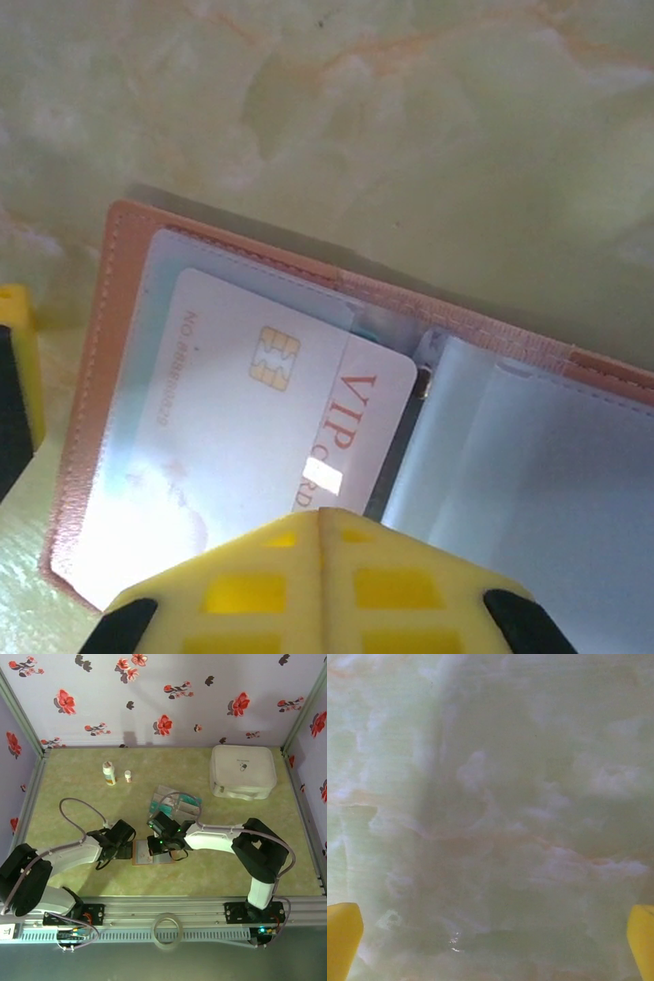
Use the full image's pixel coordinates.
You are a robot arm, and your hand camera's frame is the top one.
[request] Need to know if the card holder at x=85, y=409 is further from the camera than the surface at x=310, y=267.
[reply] Yes.
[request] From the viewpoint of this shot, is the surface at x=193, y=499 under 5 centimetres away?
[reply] No.
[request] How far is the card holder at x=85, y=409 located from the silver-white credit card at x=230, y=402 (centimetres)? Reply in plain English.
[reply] It comes to 4.6 centimetres.
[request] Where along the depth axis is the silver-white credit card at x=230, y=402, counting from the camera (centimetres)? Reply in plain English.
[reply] 11.4 centimetres.
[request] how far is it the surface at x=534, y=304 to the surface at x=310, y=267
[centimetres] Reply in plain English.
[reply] Estimated: 4.3 centimetres.
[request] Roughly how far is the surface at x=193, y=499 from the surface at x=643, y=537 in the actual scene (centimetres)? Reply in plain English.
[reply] I get 8.9 centimetres.
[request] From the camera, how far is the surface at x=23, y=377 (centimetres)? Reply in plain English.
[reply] Roughly 11.1 centimetres.
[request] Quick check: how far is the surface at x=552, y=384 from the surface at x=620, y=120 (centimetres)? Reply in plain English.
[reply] Roughly 4.6 centimetres in a straight line.
